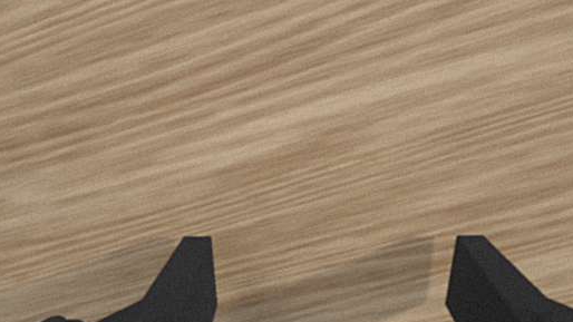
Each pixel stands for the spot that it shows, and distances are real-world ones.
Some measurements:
[request] Estimate the distance that separates the point at [405, 154] and the point at [109, 186].
[reply] 8.0 centimetres
[request] Distance of the point at [463, 16] from the lens?
[reply] 9.1 centimetres
[request] Distance of the point at [349, 166] from the lens?
[reply] 10.4 centimetres
[request] The point at [109, 186] — depth?
[reply] 10.8 centimetres
[request] How far are the point at [181, 128] and the point at [263, 97] from each other?
[reply] 2.3 centimetres
